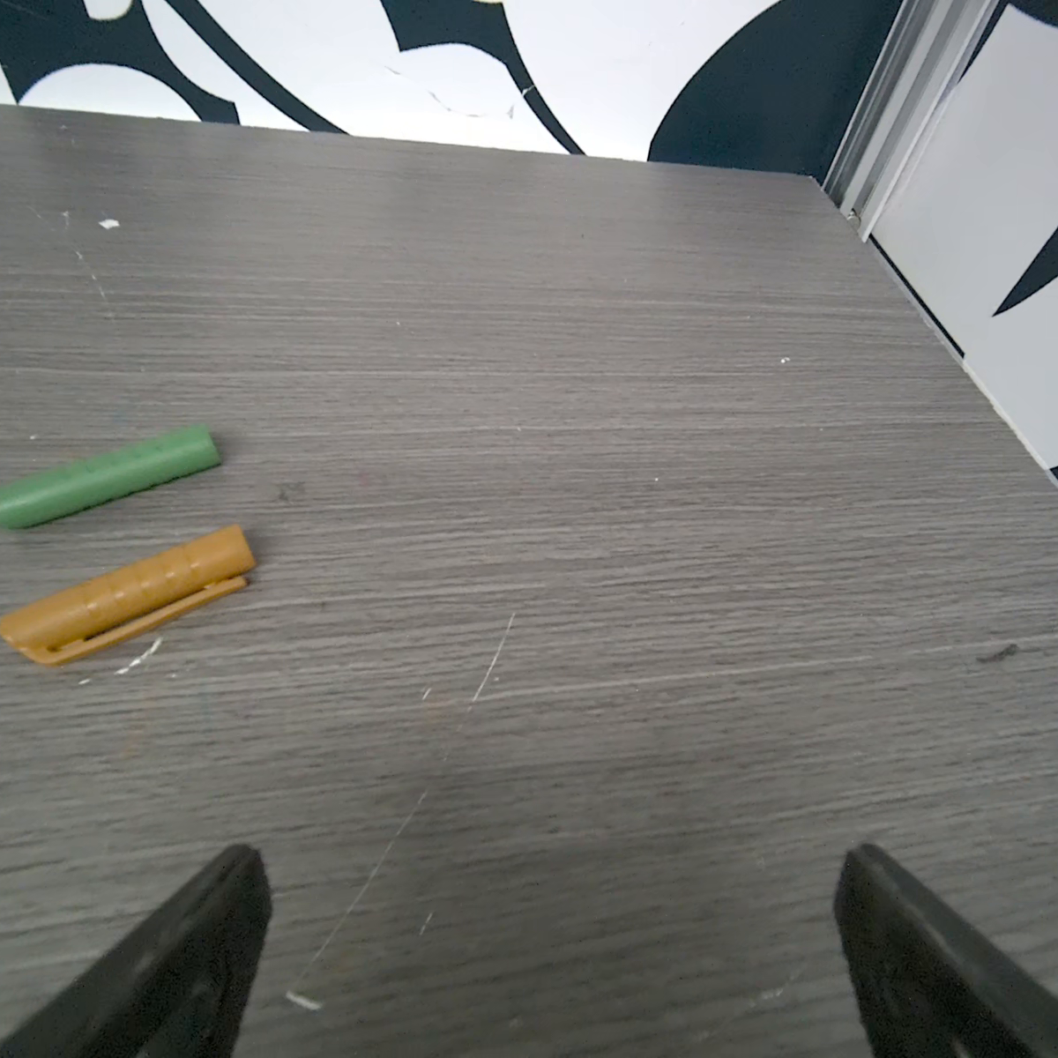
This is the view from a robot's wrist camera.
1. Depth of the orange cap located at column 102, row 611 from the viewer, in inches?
6.0 inches
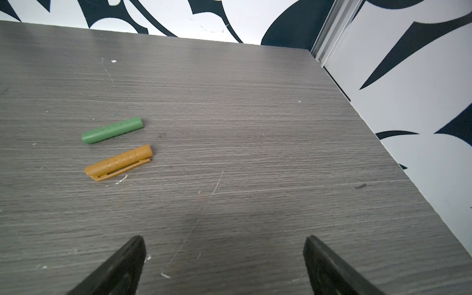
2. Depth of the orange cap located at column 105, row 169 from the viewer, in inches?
6.1 inches
